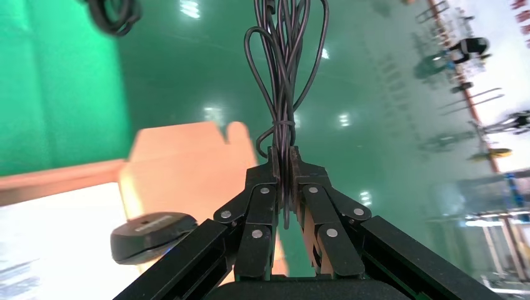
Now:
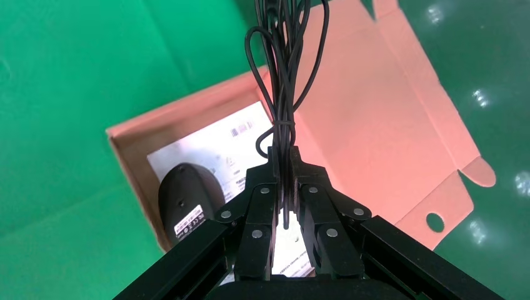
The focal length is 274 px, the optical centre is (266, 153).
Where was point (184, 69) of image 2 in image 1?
[62, 136]
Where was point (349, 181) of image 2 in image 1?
hidden
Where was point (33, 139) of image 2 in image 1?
out of view
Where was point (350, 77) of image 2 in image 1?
[204, 176]
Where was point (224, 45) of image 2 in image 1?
[109, 124]
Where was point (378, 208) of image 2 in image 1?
hidden
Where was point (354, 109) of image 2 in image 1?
[199, 201]
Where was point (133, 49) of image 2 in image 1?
[17, 110]
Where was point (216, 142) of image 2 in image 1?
[69, 204]
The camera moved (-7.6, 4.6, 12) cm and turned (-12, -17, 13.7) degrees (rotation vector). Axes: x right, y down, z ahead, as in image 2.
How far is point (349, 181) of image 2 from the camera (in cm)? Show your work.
In image 1: hidden, so can't triangulate
Depth ≈ 32.1 cm
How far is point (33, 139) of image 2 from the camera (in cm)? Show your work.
In image 1: out of view, so can't triangulate
Depth ≈ 25.8 cm
